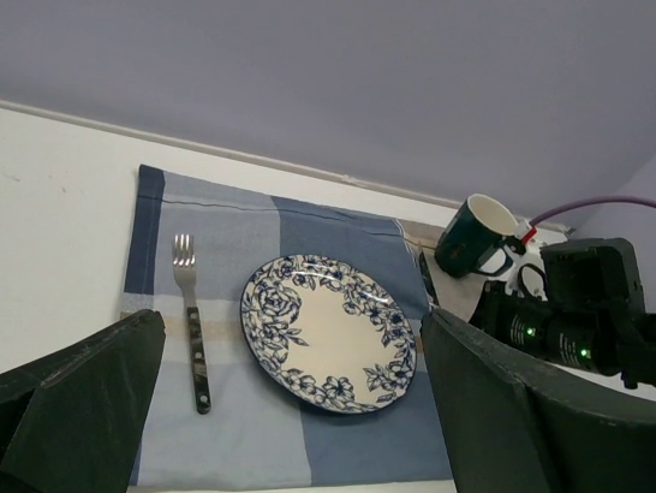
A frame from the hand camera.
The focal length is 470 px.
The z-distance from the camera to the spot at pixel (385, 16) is 63.9 cm.
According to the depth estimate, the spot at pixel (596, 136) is 85.3 cm from the camera.
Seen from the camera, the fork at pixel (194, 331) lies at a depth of 47.2 cm.
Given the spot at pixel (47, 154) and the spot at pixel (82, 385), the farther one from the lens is the spot at pixel (47, 154).
